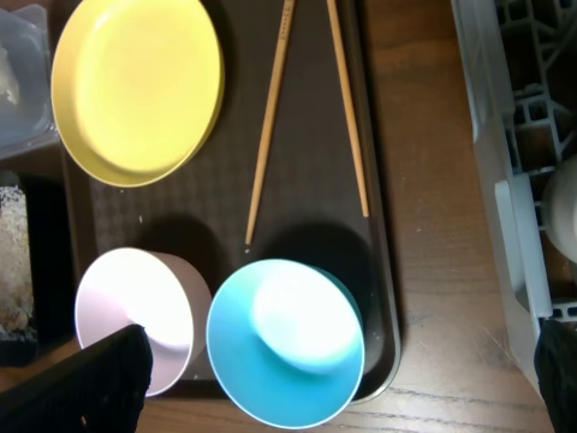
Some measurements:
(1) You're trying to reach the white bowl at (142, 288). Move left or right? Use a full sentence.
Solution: The white bowl at (142, 288) lies to the gripper's left.
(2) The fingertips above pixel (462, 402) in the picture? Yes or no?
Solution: Yes.
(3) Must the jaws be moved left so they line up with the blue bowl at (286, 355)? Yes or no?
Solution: yes
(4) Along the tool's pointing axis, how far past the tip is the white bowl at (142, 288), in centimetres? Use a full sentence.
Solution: To be level with the white bowl at (142, 288), the gripper must still advance 21.6 centimetres.
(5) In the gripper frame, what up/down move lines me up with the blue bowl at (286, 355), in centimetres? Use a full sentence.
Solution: For the arm to point straight at the blue bowl at (286, 355), its up/down shift in gripper coordinates is 16.4 centimetres down.
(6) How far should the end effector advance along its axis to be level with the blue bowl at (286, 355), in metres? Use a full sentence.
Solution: The forward offset of the blue bowl at (286, 355) from the gripper's fingertips along the gripper's pointing direction is 0.169 metres.
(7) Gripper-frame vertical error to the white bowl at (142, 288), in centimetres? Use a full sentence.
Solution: The up/down move of the end effector in its own frame that lines it up with the white bowl at (142, 288) is 13.2 centimetres down.
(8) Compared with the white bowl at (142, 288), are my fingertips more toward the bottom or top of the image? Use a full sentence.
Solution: The fingertips are nearer the bottom of the image than the white bowl at (142, 288).
